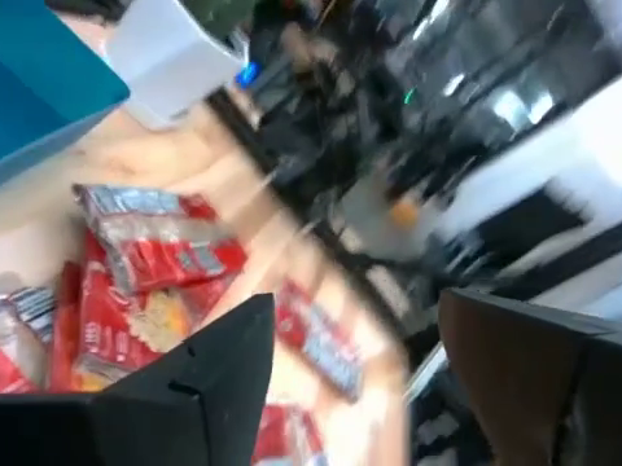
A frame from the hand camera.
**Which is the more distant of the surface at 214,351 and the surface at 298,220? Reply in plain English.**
Ranking the surface at 214,351 and the surface at 298,220 by depth, the farther comes out as the surface at 298,220.

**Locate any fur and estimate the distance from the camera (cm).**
I can't see the fur here.

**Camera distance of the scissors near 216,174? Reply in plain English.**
I can't find the scissors in this picture.

